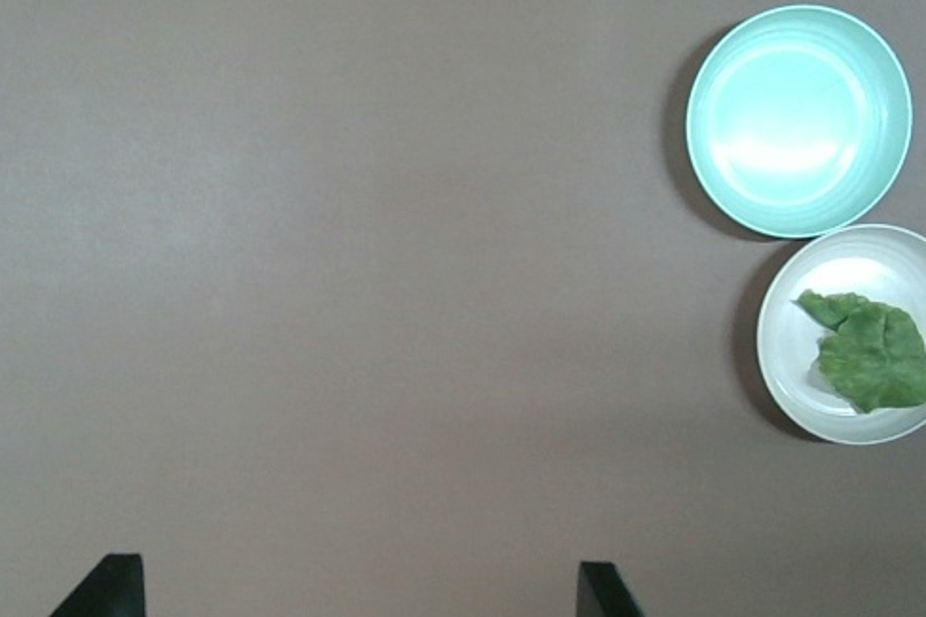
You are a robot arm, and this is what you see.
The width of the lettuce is 0.09 metres.
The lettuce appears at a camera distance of 0.66 metres.
